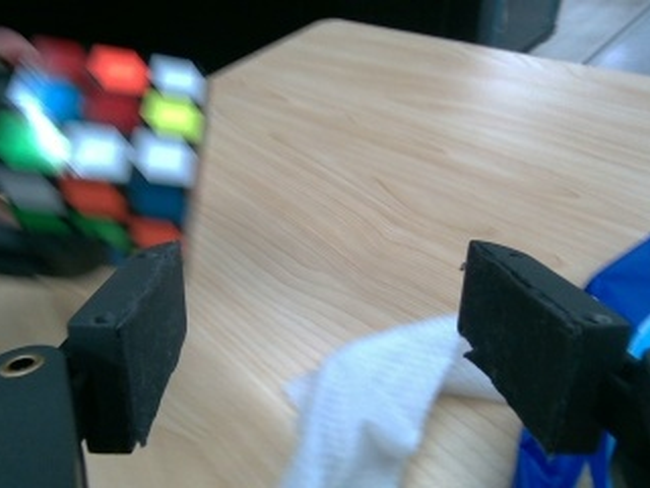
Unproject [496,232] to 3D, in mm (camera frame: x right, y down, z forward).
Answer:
(108, -7, 291)

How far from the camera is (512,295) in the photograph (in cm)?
8.4

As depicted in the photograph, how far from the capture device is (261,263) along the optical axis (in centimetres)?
29.2

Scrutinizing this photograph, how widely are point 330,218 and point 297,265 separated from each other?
1.88 inches

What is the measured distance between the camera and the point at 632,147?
13.24 inches

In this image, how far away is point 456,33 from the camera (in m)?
1.338

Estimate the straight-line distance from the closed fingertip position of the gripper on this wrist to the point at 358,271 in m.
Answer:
0.168

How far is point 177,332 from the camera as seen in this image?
9.0 centimetres

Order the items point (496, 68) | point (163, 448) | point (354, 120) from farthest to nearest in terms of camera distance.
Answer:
point (496, 68)
point (354, 120)
point (163, 448)

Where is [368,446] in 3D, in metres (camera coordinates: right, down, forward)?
(0.019, 0.089, 0.196)

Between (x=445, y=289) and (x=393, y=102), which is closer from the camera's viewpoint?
(x=445, y=289)

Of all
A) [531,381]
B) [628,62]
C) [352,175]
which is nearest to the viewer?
[531,381]

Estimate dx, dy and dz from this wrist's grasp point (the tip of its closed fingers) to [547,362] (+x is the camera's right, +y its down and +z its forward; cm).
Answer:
(3.7, 1.3, -3.8)

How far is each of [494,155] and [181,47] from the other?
99.5 centimetres

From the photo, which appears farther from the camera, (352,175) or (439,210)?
(352,175)

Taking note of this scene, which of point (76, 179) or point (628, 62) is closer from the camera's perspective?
point (76, 179)

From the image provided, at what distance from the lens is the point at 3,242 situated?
0.476 feet

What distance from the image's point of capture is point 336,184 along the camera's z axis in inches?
13.52

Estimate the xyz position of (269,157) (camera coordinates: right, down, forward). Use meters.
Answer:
(-0.049, -0.075, 0.379)

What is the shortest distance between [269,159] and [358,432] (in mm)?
246

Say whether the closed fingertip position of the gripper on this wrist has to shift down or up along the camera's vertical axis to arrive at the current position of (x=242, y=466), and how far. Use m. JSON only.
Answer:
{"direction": "down", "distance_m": 0.097}

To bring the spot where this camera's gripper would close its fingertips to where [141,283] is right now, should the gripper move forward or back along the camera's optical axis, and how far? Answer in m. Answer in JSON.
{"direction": "back", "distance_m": 0.036}

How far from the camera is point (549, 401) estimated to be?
7.5 cm

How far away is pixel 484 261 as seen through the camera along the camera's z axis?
94mm

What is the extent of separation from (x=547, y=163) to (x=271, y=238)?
0.682ft

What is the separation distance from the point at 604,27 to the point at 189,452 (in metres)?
2.343

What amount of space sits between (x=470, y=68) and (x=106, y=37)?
85.8 cm
